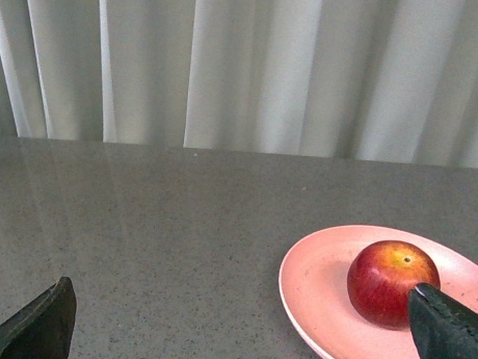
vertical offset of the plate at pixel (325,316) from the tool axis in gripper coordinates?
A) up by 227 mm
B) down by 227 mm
B) down by 227 mm
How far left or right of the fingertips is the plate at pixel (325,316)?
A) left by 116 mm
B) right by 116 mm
B) right by 116 mm
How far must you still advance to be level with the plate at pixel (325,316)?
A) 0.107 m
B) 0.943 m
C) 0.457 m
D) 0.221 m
D) 0.221 m
